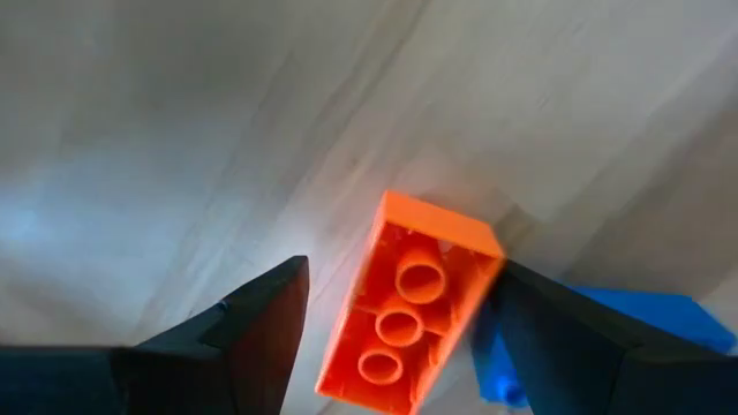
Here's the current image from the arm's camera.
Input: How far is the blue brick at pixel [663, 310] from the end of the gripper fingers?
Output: Approx. 0.077 m.
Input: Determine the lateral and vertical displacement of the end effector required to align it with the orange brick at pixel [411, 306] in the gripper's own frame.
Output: 0.001 m to the right, then 0.003 m down.
